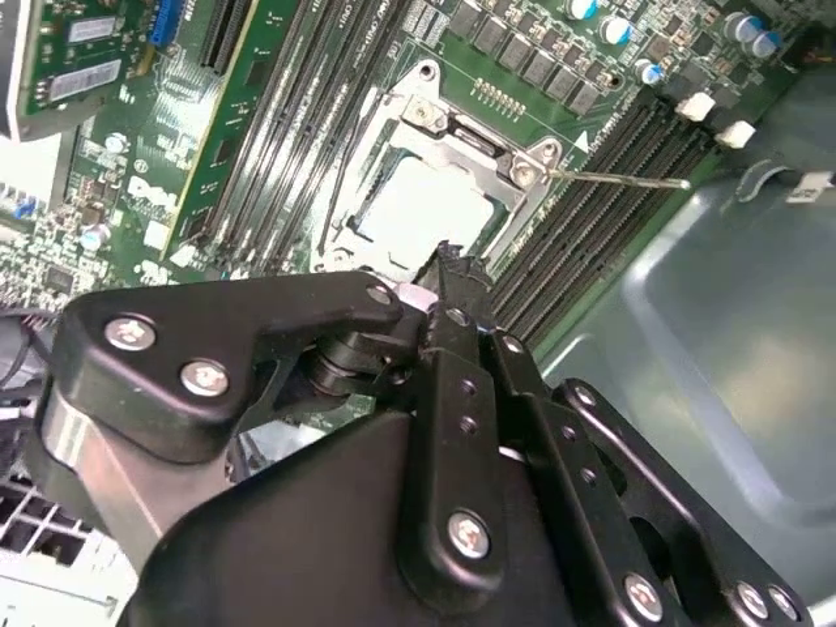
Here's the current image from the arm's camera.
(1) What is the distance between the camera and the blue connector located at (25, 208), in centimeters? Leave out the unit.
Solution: 21.6
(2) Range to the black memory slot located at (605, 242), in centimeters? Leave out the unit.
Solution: 22.4
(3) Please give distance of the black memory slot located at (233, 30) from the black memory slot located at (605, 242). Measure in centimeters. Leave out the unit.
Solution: 16.6
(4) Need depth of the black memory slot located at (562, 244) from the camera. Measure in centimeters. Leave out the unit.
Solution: 22.4
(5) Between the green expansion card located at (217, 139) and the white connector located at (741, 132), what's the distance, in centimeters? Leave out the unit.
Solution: 18.2
